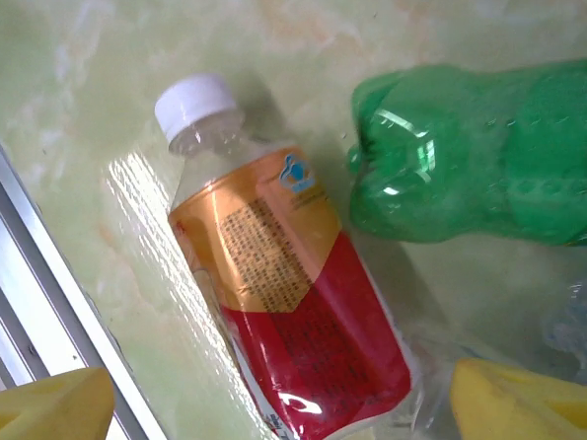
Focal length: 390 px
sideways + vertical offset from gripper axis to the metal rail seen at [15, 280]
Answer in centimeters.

Left 13.3 cm, then down 3.1 cm.

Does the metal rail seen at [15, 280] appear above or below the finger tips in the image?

Above.

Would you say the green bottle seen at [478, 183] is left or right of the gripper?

Right.

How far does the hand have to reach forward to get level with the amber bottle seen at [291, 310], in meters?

About 0.028 m.

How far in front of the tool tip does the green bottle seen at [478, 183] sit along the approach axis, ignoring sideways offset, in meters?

About 0.043 m.

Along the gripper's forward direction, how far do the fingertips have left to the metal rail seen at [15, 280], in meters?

About 0.096 m.

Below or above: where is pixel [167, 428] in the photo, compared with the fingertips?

Below.

